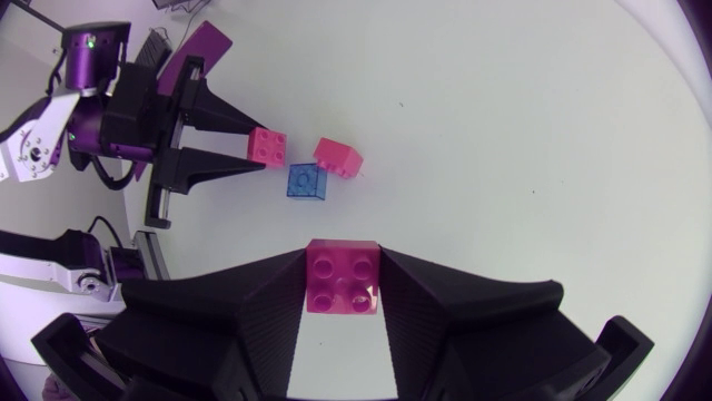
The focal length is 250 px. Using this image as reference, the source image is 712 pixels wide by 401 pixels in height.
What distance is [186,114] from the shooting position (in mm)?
185

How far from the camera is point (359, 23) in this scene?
0.27 metres

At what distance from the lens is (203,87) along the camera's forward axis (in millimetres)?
185

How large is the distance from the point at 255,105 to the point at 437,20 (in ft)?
0.82

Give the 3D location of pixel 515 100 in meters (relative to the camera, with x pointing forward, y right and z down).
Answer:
(0.190, 0.159, -0.082)

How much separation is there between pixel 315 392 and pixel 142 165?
51.9 cm

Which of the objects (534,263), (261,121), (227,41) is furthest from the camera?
(227,41)

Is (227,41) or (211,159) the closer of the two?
(211,159)

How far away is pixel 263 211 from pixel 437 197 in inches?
6.93

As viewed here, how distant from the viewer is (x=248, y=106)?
307 millimetres

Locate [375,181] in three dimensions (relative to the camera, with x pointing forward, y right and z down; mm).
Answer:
(224, 25, -6)

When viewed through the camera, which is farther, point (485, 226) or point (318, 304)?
point (485, 226)

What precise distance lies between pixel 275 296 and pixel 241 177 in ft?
0.80

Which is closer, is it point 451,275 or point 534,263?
point 451,275

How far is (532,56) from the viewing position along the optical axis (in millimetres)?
189

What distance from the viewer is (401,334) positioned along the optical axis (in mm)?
71

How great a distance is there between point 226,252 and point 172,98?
181 mm

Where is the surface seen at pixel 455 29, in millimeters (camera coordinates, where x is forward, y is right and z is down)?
(227, 123, -178)

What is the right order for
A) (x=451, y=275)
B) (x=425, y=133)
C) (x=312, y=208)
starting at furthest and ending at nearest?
1. (x=312, y=208)
2. (x=425, y=133)
3. (x=451, y=275)

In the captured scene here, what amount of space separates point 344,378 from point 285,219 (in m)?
0.17

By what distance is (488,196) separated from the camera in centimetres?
18.6

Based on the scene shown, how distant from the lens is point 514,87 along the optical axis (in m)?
0.19

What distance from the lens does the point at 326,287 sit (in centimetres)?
10.2
